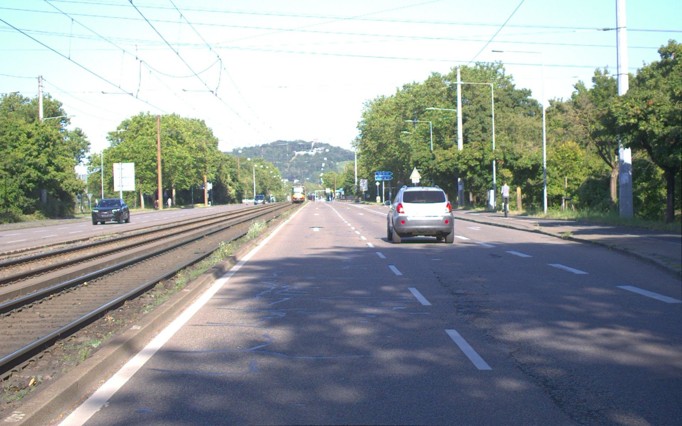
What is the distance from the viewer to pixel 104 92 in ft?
154

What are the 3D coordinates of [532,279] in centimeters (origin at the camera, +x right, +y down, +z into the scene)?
(339, 124, 2132)

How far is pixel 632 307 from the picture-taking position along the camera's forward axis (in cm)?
1617

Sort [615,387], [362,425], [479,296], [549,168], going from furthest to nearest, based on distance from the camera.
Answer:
1. [549,168]
2. [479,296]
3. [615,387]
4. [362,425]

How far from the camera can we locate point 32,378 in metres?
11.1

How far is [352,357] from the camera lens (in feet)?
37.9

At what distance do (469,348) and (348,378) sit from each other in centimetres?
230

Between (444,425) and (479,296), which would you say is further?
(479,296)

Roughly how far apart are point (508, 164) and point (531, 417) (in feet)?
213

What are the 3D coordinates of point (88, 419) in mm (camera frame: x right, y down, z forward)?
(-1739, 1459, 8470)

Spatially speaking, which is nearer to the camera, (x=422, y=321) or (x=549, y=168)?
(x=422, y=321)

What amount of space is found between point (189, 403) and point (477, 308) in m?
7.93

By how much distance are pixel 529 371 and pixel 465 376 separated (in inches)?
25.0

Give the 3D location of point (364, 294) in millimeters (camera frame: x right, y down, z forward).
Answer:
(395, 1319, 18738)

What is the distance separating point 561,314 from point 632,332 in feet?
6.43

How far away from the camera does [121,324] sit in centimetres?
1530

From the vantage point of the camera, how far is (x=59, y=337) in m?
14.5

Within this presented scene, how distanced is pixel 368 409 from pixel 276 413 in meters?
0.69

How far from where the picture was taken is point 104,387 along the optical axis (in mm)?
9579

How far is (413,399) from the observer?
929 cm

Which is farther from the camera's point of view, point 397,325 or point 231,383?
point 397,325

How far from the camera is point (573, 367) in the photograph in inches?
429

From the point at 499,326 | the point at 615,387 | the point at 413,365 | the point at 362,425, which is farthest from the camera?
the point at 499,326
